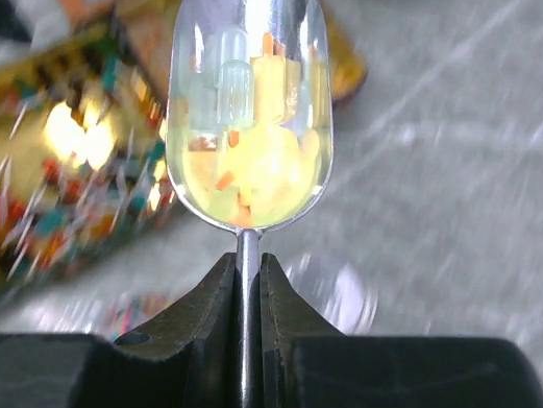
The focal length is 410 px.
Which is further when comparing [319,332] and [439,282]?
[439,282]

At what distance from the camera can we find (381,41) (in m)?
0.43

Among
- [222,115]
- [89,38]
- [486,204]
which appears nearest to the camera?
[222,115]

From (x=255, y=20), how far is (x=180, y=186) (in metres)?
0.06

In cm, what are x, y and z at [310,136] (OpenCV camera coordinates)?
(1.2, -2.2, 13.4)

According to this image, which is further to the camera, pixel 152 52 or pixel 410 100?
pixel 410 100

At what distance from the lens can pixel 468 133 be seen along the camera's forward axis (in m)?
0.42

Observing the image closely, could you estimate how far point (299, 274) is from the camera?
36.5cm

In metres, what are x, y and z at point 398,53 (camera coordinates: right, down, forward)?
(0.132, -0.156, 0.429)

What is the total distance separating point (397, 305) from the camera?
0.37 meters

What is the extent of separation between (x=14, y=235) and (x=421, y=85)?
1.336 ft

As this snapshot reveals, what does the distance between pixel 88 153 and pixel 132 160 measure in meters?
0.04

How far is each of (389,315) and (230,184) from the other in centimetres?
28.5

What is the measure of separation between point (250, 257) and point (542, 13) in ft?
1.66

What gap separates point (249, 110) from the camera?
130 millimetres

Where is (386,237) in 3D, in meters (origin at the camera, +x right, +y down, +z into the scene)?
(0.107, 0.031, 0.383)

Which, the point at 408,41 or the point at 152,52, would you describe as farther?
the point at 408,41

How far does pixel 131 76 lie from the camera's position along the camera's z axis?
383 millimetres

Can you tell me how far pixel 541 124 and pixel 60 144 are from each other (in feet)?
1.55

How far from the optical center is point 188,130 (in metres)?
0.13

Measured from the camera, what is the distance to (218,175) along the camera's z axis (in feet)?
0.43

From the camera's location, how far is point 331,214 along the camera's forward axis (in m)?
0.38

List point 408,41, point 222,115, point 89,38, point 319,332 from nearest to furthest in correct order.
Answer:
point 319,332
point 222,115
point 89,38
point 408,41
